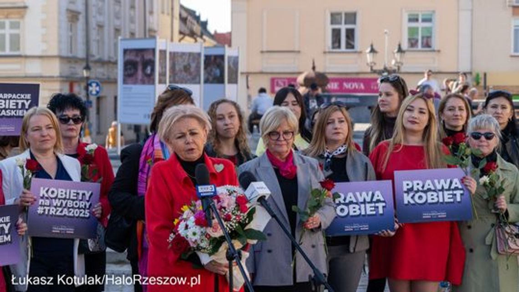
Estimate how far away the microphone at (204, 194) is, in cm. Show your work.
Edge pixels: (202, 163), (211, 224)
True size across the view ≈ 32.3 cm
Size in pixels = sqrt((211 - 202)^2 + (224 - 163)^2) = 62 px
Focal length ≈ 920 px
Depth = focal length * true size / size in pixels = 920 * 32.3 / 62 = 479.3 cm
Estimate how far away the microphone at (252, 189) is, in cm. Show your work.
Edge pixels: (242, 172), (258, 202)
True size across the view ≈ 19.0 cm
Size in pixels = sqrt((258 - 242)^2 + (202 - 172)^2) = 34 px
Depth = focal length * true size / size in pixels = 920 * 19.0 / 34 = 514.1 cm
